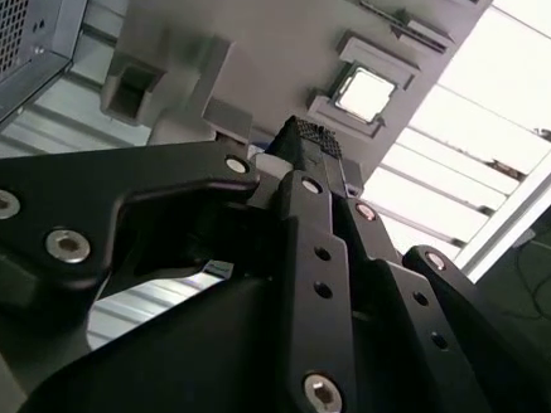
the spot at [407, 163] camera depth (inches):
15.9
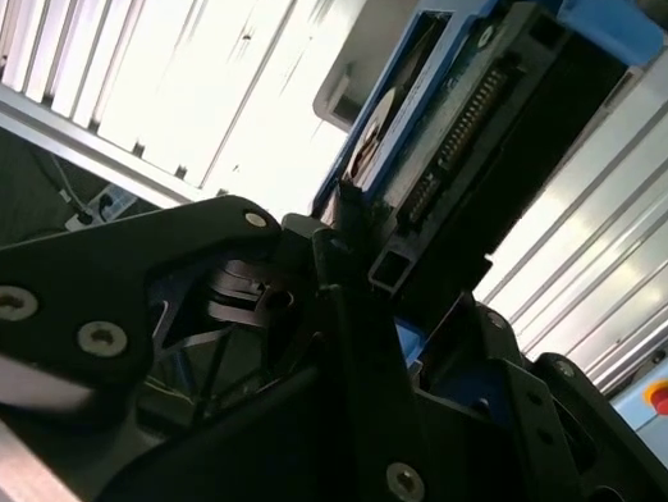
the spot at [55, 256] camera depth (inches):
3.2
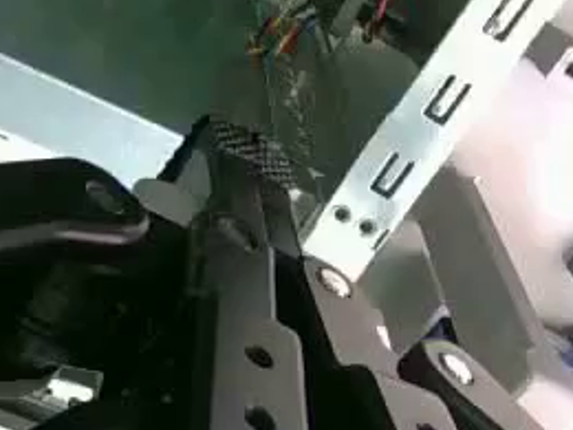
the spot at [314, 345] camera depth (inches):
4.7
